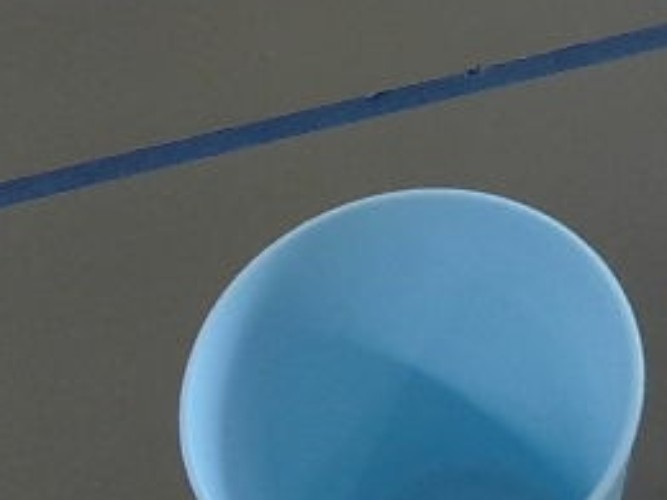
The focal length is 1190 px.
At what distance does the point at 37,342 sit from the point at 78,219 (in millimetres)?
41

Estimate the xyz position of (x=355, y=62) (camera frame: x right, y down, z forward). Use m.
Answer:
(0.007, -0.058, 0.369)

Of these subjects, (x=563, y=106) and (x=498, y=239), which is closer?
(x=498, y=239)

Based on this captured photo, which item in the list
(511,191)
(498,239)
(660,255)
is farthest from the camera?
(511,191)

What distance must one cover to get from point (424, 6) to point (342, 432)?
17.7 cm

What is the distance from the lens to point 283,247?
0.210 m

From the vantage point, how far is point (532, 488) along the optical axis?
265mm

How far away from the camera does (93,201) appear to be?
35.3 cm

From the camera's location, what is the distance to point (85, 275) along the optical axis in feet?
1.100

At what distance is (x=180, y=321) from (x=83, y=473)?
0.149 feet

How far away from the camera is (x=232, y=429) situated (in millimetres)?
217

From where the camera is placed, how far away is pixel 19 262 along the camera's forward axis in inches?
13.51

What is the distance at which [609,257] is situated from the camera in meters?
0.306

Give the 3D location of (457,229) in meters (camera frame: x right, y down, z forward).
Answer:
(0.022, -0.004, 0.216)

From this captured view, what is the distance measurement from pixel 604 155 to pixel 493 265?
0.120 meters

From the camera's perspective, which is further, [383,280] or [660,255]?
[660,255]

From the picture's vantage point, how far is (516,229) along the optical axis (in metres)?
0.210

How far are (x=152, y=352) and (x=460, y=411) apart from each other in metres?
0.095

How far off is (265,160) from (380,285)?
131 millimetres

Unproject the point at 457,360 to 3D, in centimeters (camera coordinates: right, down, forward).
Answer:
(2.5, 2.2, 24.3)

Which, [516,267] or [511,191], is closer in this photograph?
[516,267]

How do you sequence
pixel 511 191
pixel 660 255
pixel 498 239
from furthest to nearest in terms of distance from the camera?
pixel 511 191
pixel 660 255
pixel 498 239

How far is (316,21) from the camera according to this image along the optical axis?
0.384 meters
